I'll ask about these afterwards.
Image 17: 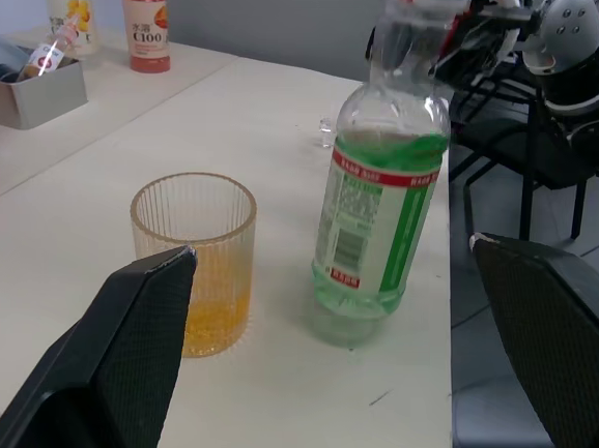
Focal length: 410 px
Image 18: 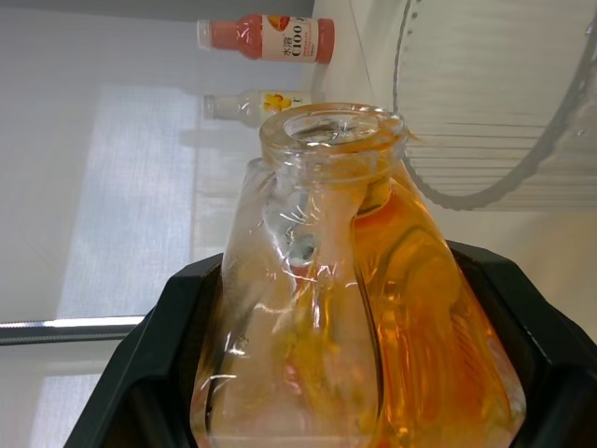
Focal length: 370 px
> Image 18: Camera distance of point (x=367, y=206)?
Looks like 0.079 meters.
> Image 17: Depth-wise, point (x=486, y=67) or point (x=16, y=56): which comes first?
Closer: point (x=486, y=67)
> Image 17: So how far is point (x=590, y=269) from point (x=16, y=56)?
I get 0.606 meters.
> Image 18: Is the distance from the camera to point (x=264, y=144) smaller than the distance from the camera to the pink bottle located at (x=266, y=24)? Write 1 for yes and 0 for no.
1
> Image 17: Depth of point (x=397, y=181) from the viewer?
It's 0.211 meters away.
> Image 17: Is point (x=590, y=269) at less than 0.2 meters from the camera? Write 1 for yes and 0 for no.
1
